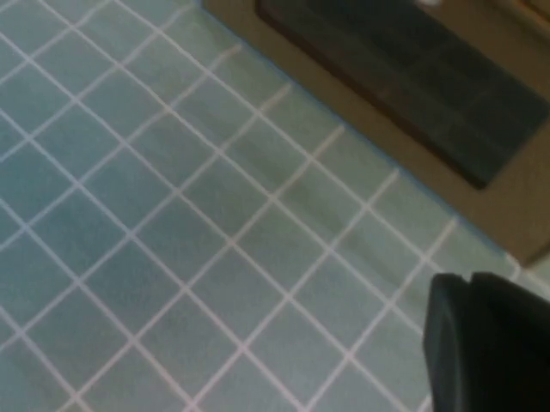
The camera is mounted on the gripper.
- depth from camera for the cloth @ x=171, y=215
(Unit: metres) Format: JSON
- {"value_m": 0.333}
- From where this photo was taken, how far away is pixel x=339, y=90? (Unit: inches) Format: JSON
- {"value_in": 13.8}
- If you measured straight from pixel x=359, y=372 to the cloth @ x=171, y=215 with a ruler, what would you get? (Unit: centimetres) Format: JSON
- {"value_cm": 15.0}
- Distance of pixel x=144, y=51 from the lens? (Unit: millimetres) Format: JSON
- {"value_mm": 385}
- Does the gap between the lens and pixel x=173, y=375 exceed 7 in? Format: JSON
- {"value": true}
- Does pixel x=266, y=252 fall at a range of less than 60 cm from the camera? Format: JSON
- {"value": true}
